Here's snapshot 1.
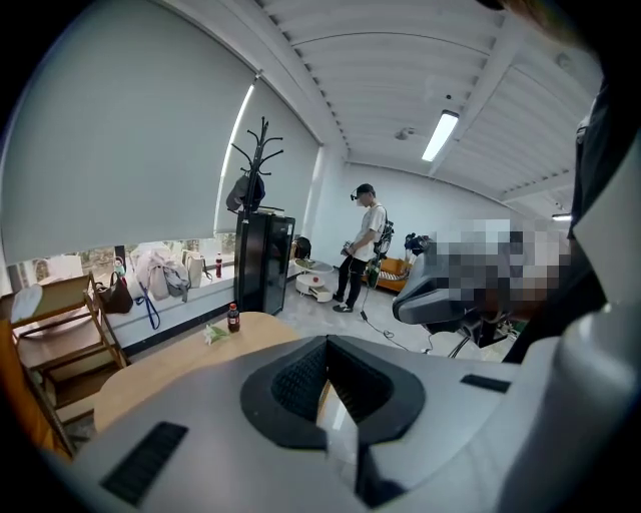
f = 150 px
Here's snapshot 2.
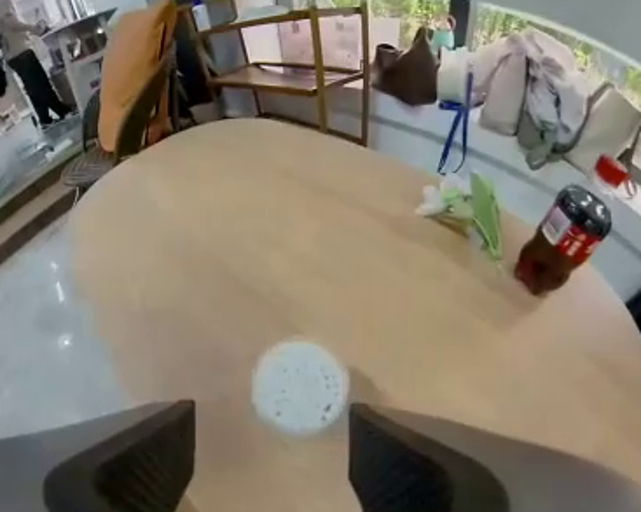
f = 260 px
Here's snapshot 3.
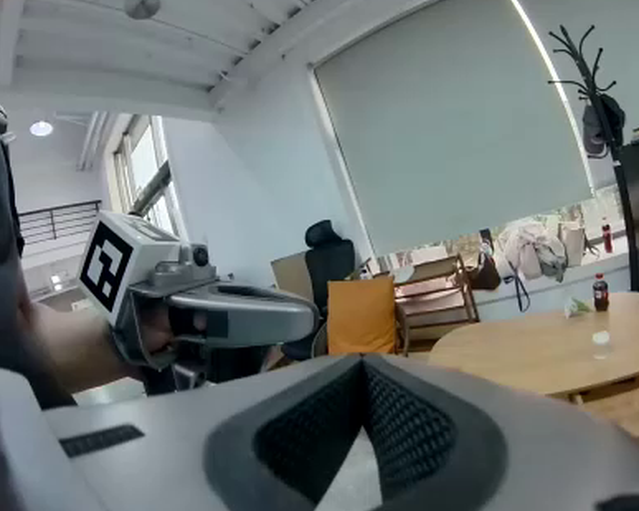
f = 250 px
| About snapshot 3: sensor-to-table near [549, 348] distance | 2 feet |
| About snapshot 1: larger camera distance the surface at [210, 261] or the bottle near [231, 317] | the surface at [210, 261] |
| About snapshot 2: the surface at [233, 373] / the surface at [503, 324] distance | 1 foot |
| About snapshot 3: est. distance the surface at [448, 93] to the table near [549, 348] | 6 feet |
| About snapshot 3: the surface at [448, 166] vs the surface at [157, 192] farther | the surface at [157, 192] |
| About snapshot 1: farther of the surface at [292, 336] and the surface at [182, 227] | the surface at [182, 227] |
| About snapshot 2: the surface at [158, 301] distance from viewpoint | 1 foot |
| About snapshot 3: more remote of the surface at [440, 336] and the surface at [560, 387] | the surface at [440, 336] |
